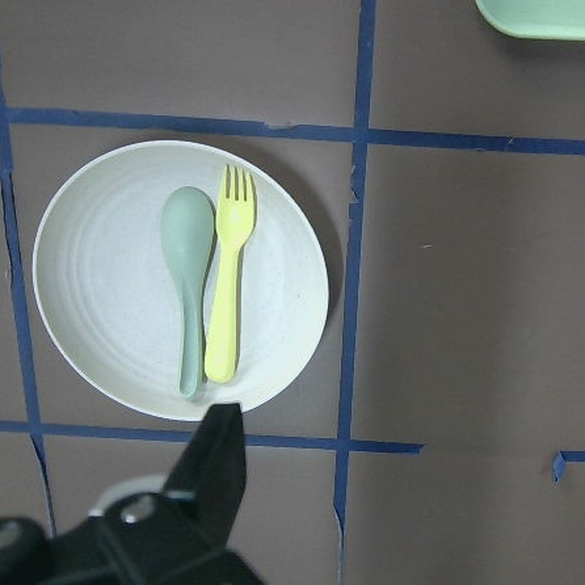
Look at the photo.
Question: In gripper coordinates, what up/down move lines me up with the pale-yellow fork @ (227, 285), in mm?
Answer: down by 29mm

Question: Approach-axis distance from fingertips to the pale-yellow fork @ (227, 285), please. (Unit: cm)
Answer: 26.7cm

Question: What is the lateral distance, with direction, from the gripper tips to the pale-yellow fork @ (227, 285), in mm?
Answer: left by 126mm

